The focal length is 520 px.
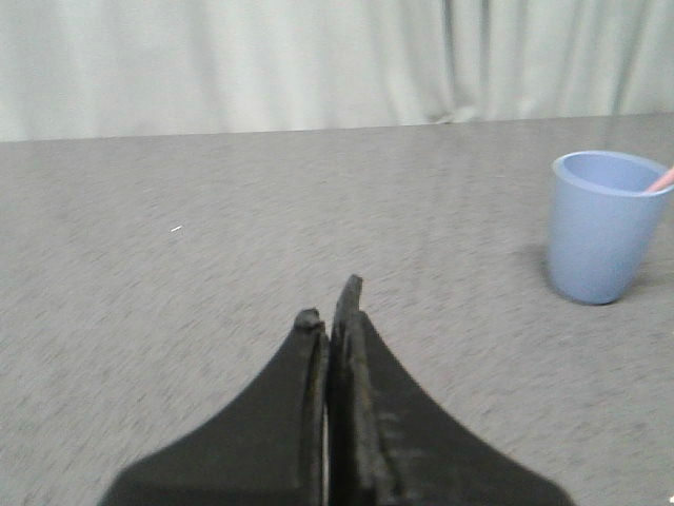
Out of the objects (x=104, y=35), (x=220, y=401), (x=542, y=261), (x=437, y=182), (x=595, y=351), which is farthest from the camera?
(x=104, y=35)

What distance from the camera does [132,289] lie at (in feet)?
1.41

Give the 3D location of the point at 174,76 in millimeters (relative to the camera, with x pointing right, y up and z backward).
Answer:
(-222, 208, -705)

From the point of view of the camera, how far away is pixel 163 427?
31.0cm

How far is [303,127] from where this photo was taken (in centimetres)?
77.3

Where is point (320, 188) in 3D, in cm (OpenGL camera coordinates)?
(-2.0, 4.8, -59.8)

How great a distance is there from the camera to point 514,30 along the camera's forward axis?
74.7 centimetres

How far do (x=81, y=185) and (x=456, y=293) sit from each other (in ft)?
1.47

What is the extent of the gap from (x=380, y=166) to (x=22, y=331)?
42.4 cm

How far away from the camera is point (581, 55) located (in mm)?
781

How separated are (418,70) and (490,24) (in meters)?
0.12

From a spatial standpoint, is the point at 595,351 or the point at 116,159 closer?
the point at 595,351

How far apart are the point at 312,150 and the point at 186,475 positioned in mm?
657

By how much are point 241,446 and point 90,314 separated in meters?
0.38

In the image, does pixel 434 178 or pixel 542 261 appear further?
pixel 434 178

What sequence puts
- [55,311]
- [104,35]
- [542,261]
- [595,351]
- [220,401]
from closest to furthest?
[220,401], [595,351], [55,311], [542,261], [104,35]

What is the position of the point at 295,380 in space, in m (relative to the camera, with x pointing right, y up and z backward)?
(-0.007, -0.025, -0.087)

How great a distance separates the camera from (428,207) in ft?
1.82

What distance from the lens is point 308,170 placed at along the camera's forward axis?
641 mm

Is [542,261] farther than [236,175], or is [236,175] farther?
[236,175]

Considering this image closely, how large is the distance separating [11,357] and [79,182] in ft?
0.97

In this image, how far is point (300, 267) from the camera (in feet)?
1.50

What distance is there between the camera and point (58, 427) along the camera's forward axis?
1.018 ft
